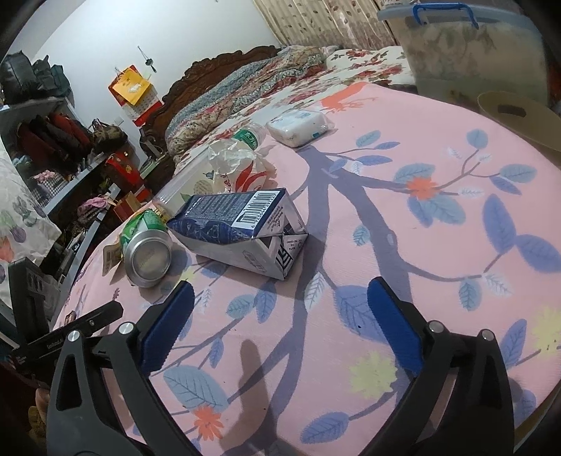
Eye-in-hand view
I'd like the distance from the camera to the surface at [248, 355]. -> Estimated at 12.2 cm.
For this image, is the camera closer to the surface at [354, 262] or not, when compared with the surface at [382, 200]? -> yes
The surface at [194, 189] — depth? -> Roughly 25.3 cm.
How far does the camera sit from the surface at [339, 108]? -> Maybe 35.8 cm.
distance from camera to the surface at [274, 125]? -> About 31.8 cm.
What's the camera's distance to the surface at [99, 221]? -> About 121.4 cm.
